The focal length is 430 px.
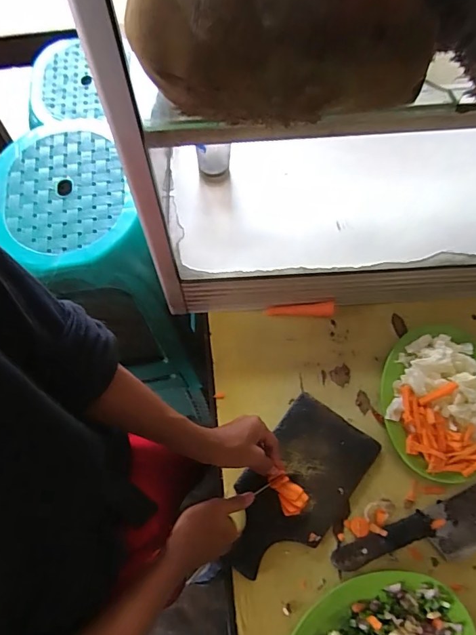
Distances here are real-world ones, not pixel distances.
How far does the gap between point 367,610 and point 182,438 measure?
35.2 centimetres

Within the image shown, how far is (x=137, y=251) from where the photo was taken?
66.9 centimetres

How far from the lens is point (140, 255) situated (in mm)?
672

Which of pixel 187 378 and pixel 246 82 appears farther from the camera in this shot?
pixel 187 378

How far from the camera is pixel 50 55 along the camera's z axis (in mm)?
1087

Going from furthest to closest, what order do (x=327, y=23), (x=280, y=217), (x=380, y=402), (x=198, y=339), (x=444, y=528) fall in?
(x=198, y=339)
(x=280, y=217)
(x=380, y=402)
(x=444, y=528)
(x=327, y=23)

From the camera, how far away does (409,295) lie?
76.0 cm

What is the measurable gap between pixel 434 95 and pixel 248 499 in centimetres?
52.1

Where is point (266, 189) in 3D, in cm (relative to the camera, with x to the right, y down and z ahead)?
(4.9, -22.0, 78.3)

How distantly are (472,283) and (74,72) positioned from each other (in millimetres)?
958

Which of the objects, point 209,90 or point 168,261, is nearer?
point 209,90

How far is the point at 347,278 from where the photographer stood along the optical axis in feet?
2.244

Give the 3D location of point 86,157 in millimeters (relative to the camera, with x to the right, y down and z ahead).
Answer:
(-258, -266, 755)

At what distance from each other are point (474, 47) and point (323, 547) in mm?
584

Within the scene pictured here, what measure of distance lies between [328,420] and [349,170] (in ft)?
1.393

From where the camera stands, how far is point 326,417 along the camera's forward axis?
648 mm

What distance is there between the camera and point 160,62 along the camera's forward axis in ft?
1.308

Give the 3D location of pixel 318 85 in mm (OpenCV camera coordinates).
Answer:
(72, -206, 415)

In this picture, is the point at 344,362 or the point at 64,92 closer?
the point at 344,362

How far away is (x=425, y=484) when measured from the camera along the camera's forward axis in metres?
0.612

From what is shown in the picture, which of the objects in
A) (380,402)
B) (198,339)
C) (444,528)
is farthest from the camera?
(198,339)

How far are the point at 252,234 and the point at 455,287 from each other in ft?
1.184

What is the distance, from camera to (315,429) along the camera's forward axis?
635 millimetres
